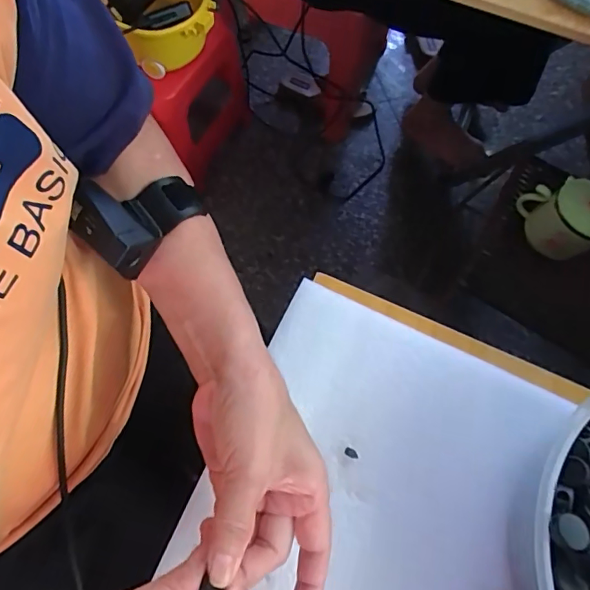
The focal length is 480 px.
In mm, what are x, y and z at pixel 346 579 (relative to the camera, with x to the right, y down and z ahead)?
(35, 198, 367)

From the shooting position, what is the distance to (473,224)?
1145 millimetres

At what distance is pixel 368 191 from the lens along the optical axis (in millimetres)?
1212

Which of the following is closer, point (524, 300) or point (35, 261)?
point (35, 261)

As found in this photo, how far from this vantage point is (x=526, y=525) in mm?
370

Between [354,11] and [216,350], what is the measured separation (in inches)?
37.45

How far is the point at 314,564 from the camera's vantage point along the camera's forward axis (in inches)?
12.46

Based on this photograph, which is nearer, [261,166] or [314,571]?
[314,571]

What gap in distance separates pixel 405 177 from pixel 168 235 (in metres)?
1.044

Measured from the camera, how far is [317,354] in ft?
1.349

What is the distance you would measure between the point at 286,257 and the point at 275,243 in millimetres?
41

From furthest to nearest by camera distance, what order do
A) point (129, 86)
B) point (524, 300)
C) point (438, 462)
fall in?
point (524, 300)
point (438, 462)
point (129, 86)

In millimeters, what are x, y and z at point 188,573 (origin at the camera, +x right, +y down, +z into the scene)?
(-59, 151, 281)

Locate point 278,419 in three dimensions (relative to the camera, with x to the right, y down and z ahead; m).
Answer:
(-0.010, 0.072, 0.296)

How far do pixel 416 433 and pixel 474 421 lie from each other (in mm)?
46

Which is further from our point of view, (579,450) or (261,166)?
(261,166)

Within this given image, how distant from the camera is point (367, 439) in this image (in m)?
0.394

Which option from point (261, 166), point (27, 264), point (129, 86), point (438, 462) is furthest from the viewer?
point (261, 166)

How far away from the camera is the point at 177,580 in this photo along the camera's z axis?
27.7 cm

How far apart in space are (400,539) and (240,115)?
113.2cm

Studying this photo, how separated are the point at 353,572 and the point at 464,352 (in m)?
0.190

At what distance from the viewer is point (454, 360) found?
418 millimetres

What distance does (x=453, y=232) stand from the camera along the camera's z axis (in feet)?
3.757
